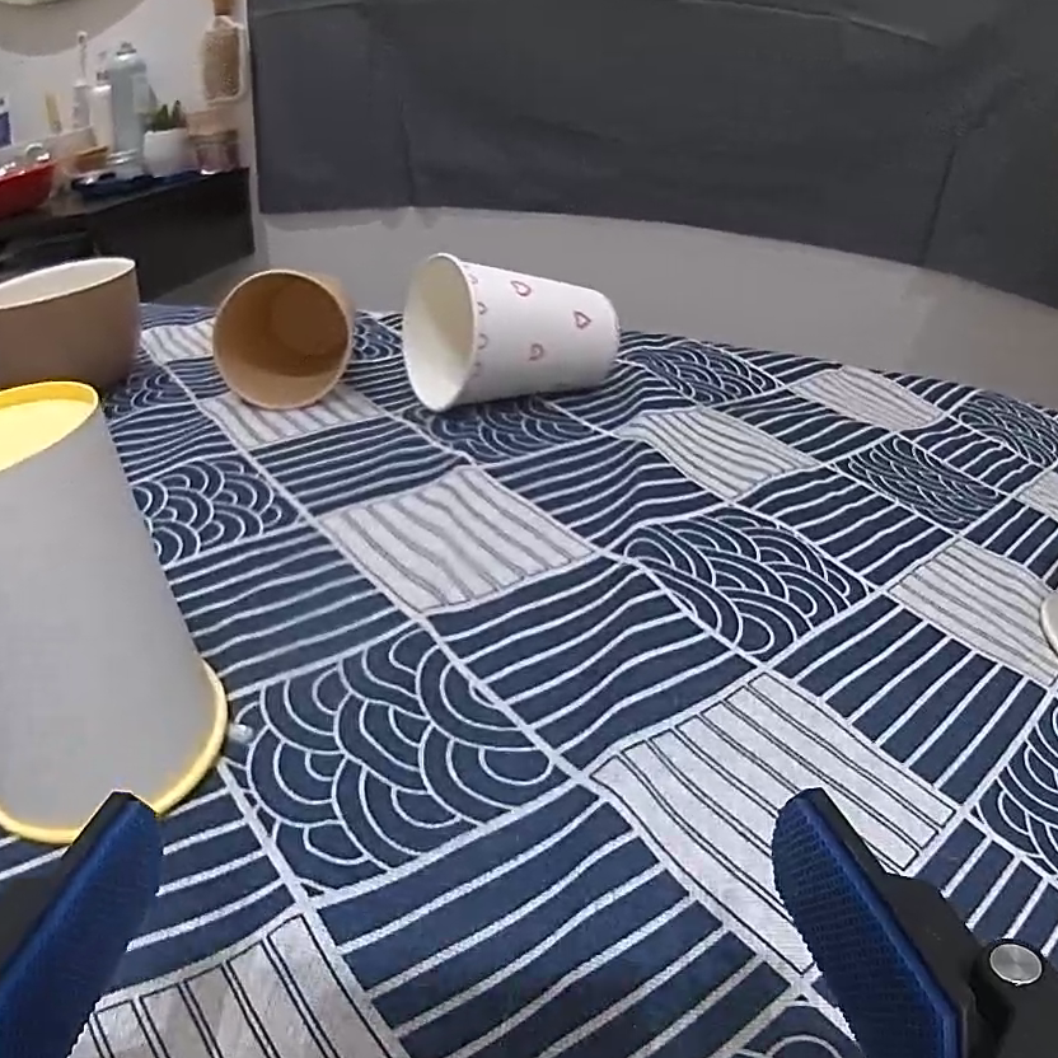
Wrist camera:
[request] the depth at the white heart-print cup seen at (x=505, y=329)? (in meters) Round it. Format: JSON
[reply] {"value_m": 0.33}
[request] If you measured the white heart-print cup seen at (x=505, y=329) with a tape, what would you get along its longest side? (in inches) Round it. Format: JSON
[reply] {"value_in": 4}
